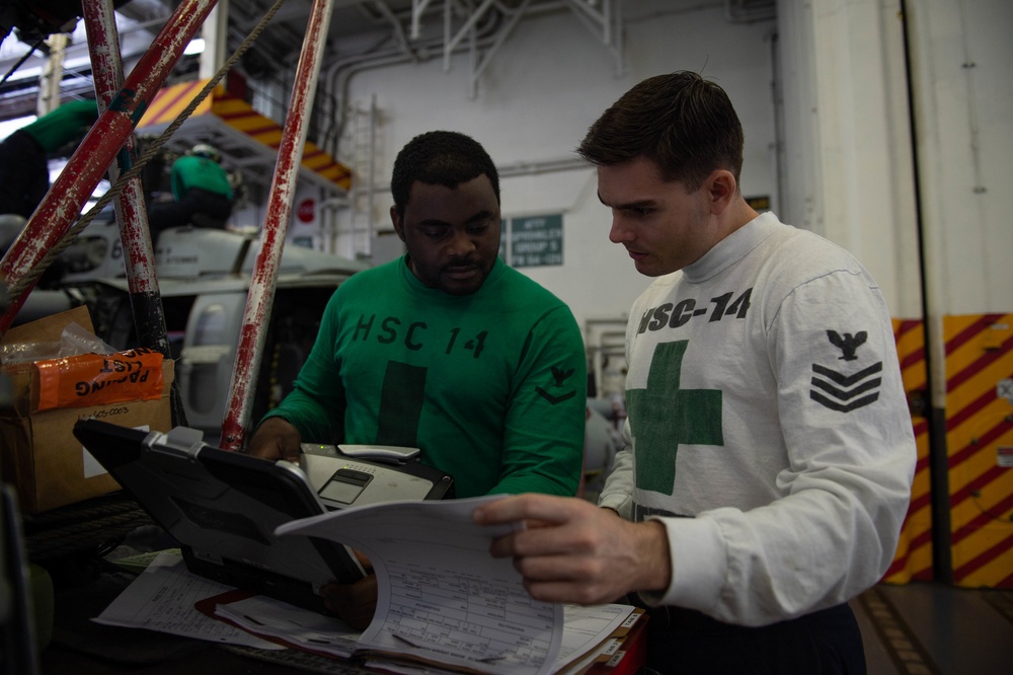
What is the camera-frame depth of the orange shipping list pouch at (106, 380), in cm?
91.8
